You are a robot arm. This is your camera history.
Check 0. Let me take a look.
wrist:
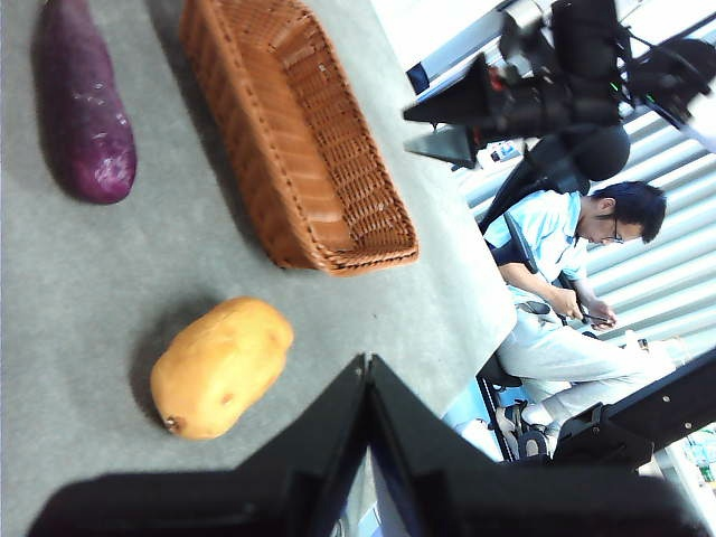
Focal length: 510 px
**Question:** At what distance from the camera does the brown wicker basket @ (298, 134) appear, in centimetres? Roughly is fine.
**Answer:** 52

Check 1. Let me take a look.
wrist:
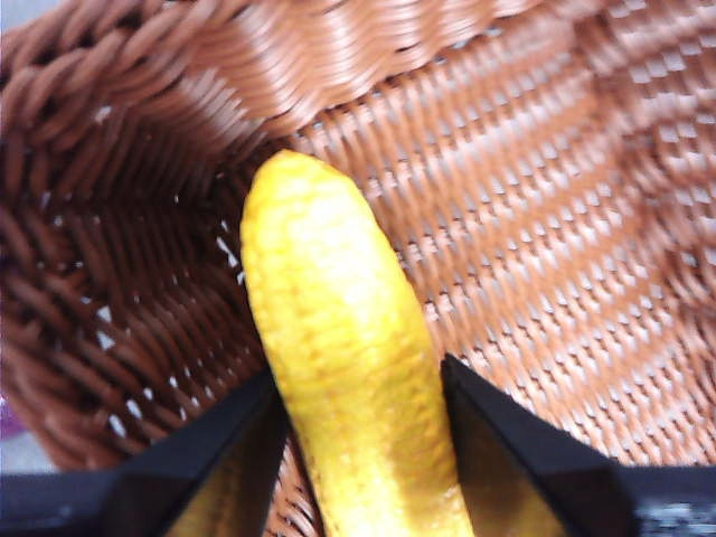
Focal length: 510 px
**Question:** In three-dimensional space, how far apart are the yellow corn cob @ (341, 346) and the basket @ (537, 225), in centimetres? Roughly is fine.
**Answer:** 10

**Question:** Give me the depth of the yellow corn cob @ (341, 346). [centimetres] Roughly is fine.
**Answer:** 12

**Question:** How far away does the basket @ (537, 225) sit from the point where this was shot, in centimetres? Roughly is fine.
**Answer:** 18

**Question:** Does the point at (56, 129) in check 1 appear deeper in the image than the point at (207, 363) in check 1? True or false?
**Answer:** false

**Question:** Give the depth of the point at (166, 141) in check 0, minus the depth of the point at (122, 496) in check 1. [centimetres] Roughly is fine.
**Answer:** 29

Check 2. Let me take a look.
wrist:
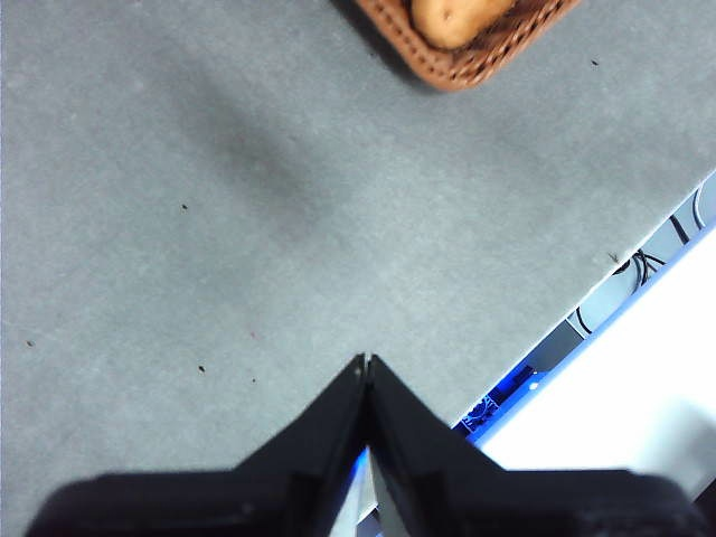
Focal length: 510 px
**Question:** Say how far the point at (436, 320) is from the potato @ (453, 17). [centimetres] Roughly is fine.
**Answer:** 22

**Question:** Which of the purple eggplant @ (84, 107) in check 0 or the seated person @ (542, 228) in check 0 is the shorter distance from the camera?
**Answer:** purple eggplant

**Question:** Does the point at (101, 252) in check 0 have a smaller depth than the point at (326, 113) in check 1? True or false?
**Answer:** false

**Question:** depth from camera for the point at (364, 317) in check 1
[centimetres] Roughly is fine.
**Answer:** 12

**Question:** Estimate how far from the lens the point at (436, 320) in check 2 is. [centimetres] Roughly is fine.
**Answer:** 38

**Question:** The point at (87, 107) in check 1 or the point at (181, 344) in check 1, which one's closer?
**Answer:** point at (87, 107) in check 1

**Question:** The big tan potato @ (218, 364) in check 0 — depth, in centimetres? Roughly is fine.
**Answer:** 26

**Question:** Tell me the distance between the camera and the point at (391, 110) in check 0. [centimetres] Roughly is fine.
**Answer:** 81

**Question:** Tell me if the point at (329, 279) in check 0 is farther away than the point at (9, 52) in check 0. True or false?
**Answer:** true

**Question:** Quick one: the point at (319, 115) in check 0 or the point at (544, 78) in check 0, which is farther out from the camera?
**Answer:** point at (319, 115) in check 0

